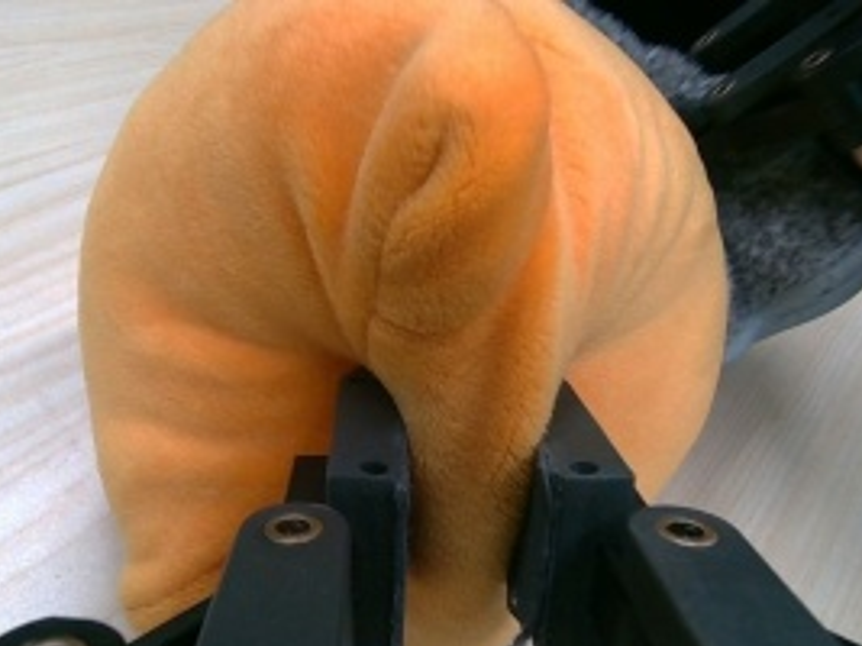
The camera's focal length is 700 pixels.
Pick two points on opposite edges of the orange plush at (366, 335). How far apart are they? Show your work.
True span ≈ 9.9 cm
Edge pixels: (82, 335), (721, 335)
Apparent span = 721 - 82 = 639 px
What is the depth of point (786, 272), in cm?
17.4
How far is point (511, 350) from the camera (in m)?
0.079
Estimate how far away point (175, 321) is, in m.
0.095
